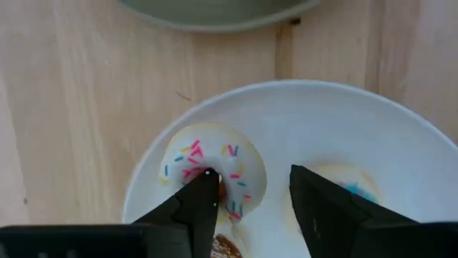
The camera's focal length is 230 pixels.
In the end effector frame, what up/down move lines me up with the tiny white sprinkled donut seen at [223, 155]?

11 mm up

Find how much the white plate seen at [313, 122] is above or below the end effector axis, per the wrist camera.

17 mm up

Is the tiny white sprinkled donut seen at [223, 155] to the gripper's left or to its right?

left

